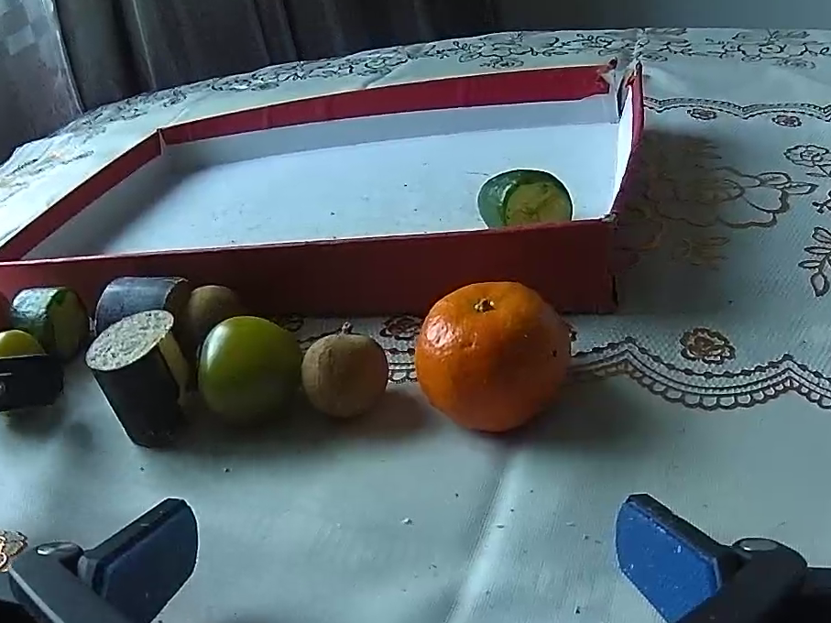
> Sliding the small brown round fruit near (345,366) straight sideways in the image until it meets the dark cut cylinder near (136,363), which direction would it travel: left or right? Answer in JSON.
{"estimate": "left"}
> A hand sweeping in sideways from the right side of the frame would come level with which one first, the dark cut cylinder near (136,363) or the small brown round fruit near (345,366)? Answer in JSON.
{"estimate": "the small brown round fruit"}
